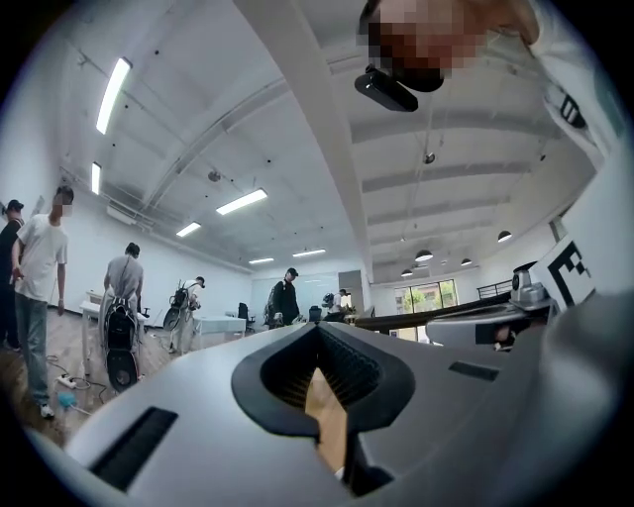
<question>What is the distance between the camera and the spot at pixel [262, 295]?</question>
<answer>Approximately 6.08m</answer>
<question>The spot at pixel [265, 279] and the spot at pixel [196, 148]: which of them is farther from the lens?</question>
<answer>The spot at pixel [265, 279]</answer>
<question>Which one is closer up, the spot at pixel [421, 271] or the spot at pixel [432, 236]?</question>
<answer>The spot at pixel [432, 236]</answer>
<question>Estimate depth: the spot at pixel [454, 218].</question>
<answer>Approximately 4.28m</answer>
